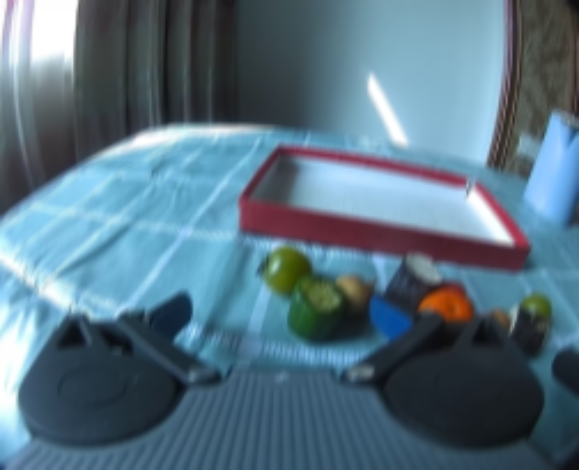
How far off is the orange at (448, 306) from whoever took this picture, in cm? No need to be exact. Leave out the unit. 14
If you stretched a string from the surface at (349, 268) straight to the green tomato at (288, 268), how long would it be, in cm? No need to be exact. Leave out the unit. 7
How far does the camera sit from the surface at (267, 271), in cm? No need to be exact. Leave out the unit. 18
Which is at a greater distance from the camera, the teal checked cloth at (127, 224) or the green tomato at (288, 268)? teal checked cloth
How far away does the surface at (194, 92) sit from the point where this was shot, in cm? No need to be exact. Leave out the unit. 106
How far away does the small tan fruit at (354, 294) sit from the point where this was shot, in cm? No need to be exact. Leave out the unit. 16
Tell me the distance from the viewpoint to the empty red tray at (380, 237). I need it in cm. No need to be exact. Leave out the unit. 22
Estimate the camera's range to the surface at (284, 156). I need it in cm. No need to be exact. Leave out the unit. 39
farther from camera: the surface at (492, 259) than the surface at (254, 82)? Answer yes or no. no
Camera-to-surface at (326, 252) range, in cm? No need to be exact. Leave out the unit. 23
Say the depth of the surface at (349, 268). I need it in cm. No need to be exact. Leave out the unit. 22
